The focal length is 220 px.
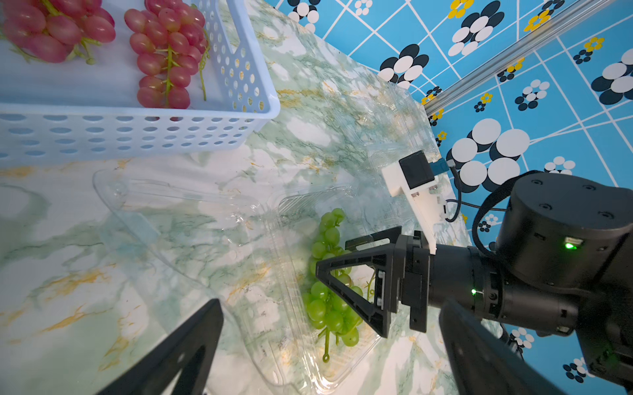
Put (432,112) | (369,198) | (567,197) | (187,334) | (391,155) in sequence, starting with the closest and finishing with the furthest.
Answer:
(187,334) < (567,197) < (369,198) < (391,155) < (432,112)

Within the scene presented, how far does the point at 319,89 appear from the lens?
428 mm

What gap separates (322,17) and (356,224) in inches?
16.61

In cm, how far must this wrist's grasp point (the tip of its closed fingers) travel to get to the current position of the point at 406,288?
11.5

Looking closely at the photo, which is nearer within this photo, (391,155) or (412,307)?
(412,307)

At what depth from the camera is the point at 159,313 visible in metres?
0.179

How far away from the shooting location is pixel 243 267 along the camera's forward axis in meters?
0.231

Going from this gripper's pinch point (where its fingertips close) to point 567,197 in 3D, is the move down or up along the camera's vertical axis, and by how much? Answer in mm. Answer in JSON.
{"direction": "up", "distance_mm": 43}

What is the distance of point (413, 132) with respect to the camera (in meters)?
0.665

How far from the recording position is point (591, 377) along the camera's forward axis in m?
0.525

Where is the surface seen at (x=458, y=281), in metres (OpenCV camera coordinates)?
(0.113, 0.078, 0.192)

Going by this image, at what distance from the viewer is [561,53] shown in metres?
0.605

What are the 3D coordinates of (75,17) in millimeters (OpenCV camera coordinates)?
(-208, -129, 182)

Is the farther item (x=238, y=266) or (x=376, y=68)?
(x=376, y=68)

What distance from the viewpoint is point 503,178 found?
0.683m

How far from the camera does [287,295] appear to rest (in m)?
0.252

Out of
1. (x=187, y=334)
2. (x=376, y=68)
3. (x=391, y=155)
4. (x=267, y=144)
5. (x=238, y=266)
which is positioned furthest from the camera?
(x=376, y=68)

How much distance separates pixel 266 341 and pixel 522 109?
859 mm

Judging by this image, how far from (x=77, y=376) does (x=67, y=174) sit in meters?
0.132

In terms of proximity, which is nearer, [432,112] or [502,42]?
[502,42]

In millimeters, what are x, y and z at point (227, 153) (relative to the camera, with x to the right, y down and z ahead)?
(-118, -36, 262)

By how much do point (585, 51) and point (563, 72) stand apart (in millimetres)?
55

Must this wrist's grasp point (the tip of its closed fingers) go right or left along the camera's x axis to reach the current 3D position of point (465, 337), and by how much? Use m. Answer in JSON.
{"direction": "right", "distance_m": 0.049}

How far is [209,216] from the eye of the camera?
0.740 feet

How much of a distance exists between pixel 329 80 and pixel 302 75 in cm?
7.3

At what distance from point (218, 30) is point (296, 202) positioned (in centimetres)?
21.7

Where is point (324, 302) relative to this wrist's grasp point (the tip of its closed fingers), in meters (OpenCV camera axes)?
(-0.003, 0.070, 0.149)
